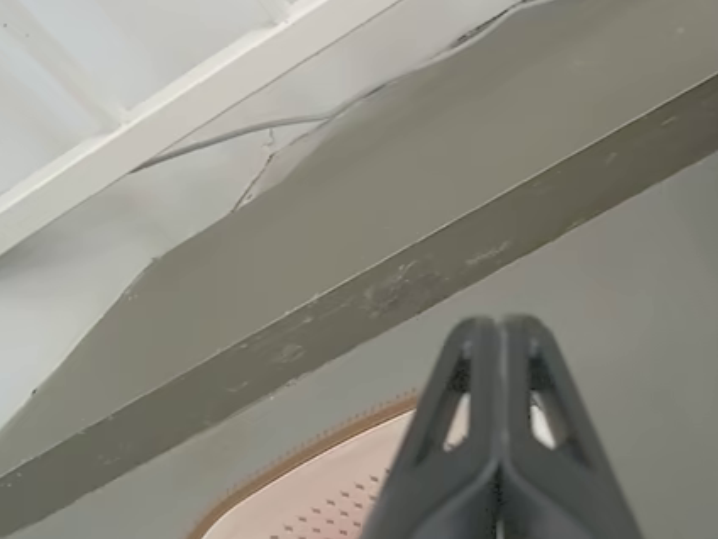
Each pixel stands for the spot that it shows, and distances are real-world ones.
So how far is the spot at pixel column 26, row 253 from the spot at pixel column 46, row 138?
approximately 128 mm
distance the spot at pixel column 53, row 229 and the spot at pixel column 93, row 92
approximately 237 mm
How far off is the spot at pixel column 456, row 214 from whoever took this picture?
approximately 741 mm
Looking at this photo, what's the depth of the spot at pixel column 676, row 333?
approximately 599 mm
